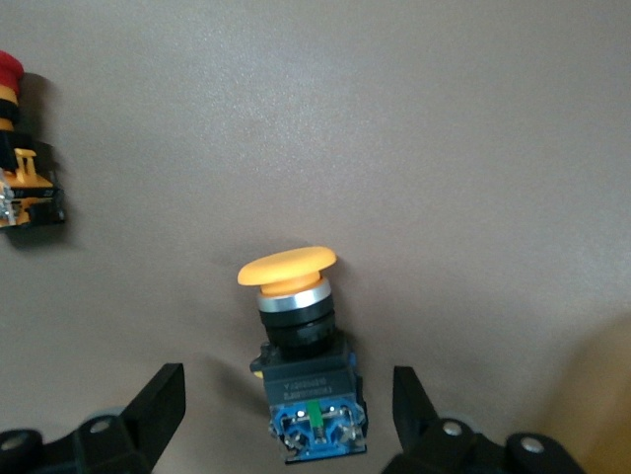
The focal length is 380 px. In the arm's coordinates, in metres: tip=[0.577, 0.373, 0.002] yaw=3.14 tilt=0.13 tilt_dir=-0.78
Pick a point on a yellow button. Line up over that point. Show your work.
Yellow button: at (290, 272)
Spot straight below the gripper: (292, 377)
Gap right in the picture ≈ 0.004 m
Gap up in the picture ≈ 0.048 m
Picture right, in the arm's axes = (cos(yaw), sin(yaw)) = (cos(3.14), sin(3.14)) = (-1.000, 0.002)
Picture up, in the arm's axes = (-sin(yaw), cos(yaw)) = (-0.002, -1.000)
Move = gap right × picture right + gap up × picture up = 0.004 × (-1.000, 0.002) + 0.048 × (-0.002, -1.000) = (-0.004, -0.048) m
Target = tip + move = (0.577, 0.373) + (-0.004, -0.048) = (0.573, 0.325) m
Distance to move = √((-0.004)² + (-0.048)²) = 0.048 m
Lined up before moving (within 0.02 m)? 0.048 ≥ 0.02, so no
